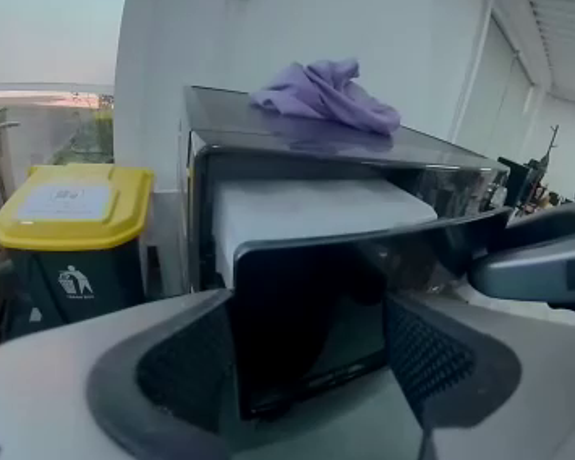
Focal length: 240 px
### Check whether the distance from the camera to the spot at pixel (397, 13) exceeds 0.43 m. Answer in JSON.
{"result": true}

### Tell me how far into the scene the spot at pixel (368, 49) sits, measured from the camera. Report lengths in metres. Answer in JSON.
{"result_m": 0.935}

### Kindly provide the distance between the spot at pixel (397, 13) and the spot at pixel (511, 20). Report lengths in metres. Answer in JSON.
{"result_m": 2.346}

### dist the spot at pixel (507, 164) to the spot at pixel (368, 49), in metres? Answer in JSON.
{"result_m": 2.483}

